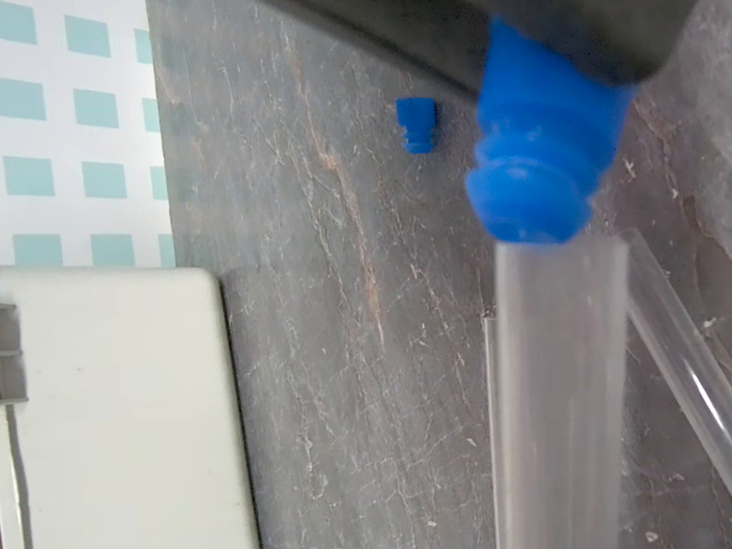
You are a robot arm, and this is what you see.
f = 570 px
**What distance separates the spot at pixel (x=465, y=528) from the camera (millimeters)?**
Close to 243 millimeters.

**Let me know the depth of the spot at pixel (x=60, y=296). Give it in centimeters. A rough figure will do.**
Its depth is about 43 centimeters.

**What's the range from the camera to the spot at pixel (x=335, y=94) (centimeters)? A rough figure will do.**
I'd say 32 centimeters.

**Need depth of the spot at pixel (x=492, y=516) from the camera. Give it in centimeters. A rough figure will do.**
23 centimeters, roughly.

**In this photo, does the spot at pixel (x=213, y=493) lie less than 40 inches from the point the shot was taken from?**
Yes

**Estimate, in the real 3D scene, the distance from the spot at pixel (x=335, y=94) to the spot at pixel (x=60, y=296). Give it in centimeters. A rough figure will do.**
It's about 22 centimeters.

